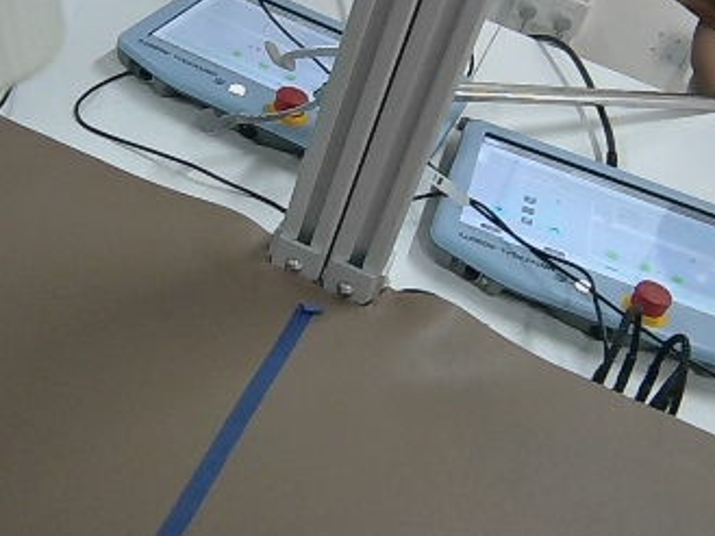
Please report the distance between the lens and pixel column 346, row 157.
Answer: ~52.9 centimeters.
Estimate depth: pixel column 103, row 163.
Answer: ~61.3 centimeters.
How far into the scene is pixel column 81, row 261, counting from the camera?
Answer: ~54.4 centimeters.
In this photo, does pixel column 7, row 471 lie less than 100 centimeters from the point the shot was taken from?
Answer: Yes.
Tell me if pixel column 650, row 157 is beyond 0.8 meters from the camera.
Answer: Yes.
